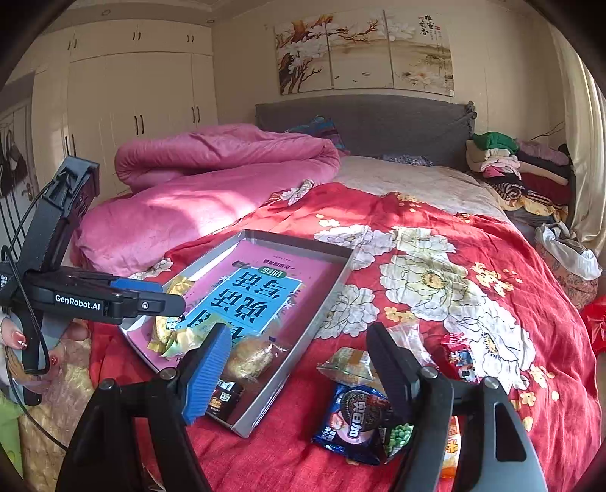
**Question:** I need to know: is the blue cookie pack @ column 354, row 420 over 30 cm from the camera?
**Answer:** no

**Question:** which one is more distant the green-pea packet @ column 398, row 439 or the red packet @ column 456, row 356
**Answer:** red packet

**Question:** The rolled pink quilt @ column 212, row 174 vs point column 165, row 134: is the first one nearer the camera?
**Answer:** yes

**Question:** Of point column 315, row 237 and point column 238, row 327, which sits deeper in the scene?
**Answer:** point column 315, row 237

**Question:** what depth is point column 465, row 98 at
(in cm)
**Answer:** 128.8

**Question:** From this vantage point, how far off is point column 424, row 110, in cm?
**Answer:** 143.6

